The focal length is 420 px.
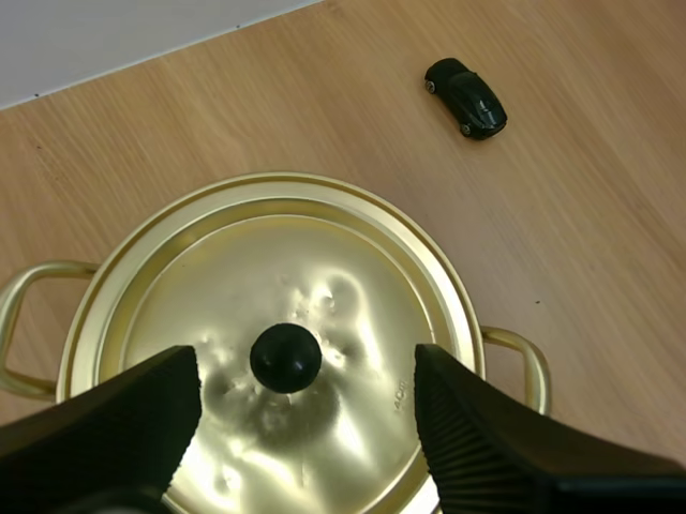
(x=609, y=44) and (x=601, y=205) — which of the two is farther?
(x=609, y=44)

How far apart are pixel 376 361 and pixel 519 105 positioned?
237 millimetres

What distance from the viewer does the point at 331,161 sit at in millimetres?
279

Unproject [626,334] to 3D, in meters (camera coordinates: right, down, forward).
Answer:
(0.184, 0.052, 0.275)

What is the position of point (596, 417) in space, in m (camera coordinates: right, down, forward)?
(0.154, 0.101, 0.258)

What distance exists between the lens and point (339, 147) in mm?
282

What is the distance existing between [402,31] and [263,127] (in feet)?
0.44

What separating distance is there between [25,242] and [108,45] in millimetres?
133

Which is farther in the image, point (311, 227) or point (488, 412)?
point (311, 227)

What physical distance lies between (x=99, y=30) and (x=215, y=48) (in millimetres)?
70

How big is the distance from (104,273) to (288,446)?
0.10 m

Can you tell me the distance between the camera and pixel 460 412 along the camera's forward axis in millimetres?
82

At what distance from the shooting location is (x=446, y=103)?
0.29m

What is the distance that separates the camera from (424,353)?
11.2 cm

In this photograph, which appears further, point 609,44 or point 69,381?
point 609,44

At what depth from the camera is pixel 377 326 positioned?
0.18 meters

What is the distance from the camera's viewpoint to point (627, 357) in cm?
27.1

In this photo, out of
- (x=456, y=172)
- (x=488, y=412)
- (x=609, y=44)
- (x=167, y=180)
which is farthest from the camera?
(x=609, y=44)

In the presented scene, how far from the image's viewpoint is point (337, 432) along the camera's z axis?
16.8cm

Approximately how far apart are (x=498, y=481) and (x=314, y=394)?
0.365 feet

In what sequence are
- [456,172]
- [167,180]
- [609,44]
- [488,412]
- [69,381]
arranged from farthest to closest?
[609,44], [456,172], [167,180], [69,381], [488,412]

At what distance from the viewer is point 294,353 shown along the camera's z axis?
15.9cm

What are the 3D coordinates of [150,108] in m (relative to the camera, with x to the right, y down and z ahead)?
(-0.131, -0.097, 0.271)
